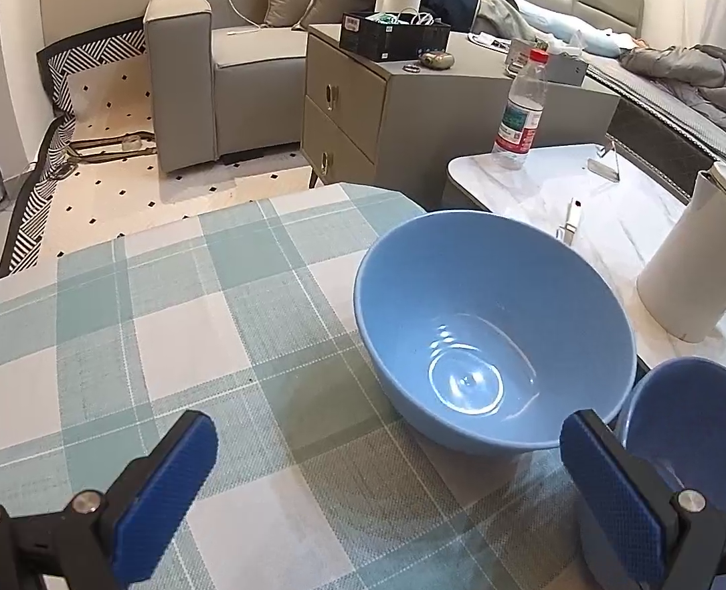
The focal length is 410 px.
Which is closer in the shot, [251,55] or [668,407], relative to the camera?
[668,407]

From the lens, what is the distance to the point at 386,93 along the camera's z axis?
62.1cm

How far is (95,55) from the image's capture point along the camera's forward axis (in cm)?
125.4

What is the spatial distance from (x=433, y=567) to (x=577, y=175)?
77.4 centimetres

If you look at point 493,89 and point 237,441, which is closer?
point 237,441

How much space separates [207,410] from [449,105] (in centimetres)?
64.8

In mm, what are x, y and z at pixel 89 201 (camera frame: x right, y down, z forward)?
(-870, -293, 1067)

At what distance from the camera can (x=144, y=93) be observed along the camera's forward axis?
1.513 meters

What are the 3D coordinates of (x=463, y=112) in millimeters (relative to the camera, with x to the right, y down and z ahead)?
(184, -342, 696)

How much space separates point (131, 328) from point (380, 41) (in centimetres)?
59.5

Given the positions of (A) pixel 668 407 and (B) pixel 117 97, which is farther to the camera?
(B) pixel 117 97

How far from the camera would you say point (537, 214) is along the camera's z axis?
59.7 centimetres

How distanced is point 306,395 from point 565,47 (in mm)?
872

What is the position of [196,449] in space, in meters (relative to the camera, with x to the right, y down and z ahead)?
(-0.044, 0.040, 0.096)

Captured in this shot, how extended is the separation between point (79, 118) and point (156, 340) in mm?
1818

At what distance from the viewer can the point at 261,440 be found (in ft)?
0.771

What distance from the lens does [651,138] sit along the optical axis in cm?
109.6

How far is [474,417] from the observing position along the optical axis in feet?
0.812

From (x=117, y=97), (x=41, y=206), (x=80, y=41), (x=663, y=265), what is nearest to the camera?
(x=663, y=265)

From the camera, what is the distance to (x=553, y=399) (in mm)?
237

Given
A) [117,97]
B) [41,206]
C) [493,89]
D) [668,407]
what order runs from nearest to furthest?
[668,407] < [493,89] < [41,206] < [117,97]

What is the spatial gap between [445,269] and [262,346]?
13.8cm

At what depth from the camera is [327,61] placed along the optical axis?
78.5 cm
